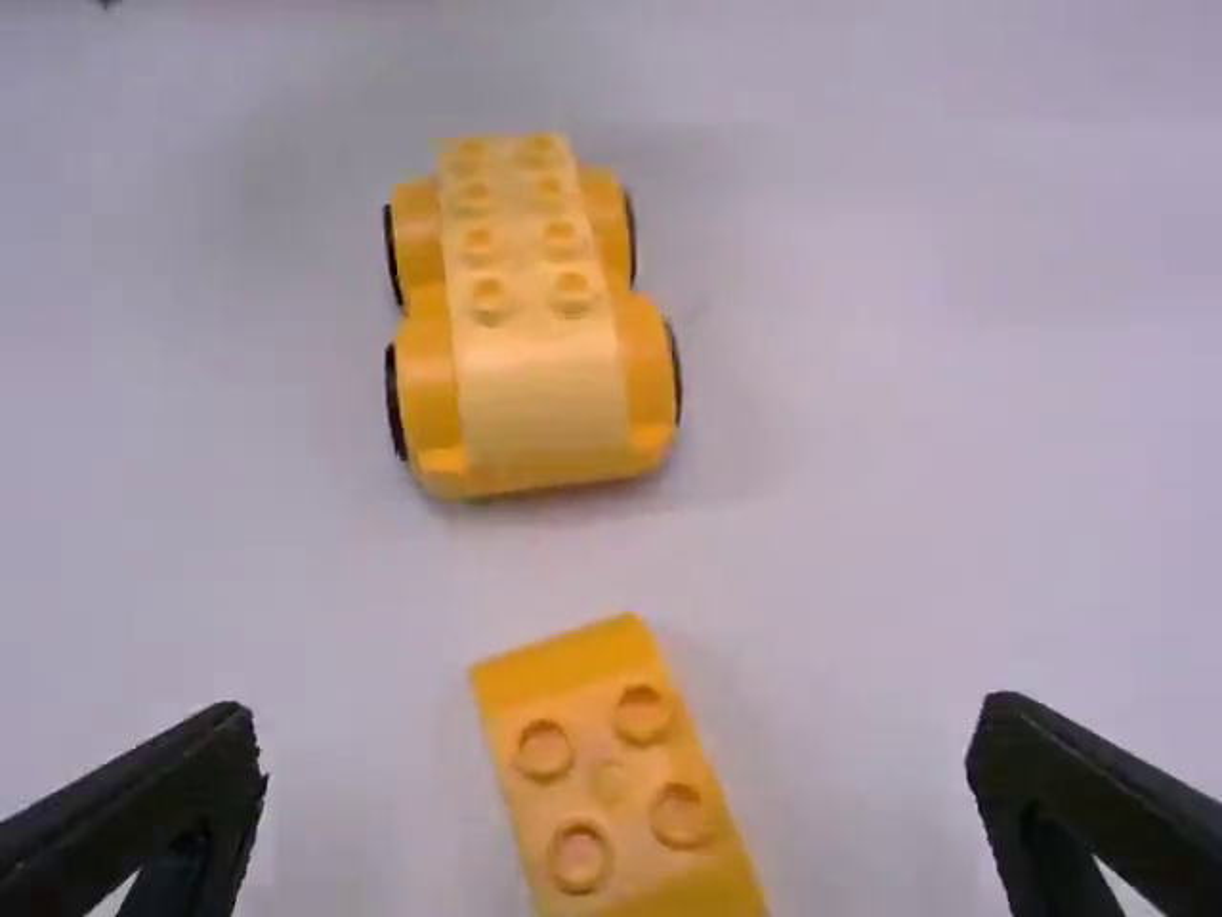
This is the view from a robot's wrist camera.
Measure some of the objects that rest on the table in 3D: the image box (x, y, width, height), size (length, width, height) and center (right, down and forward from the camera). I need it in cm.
yellow toy brick: [386, 134, 296, 365], [8.2, 5.8, 4.2], [-2.0, -3.2, 17.3] cm

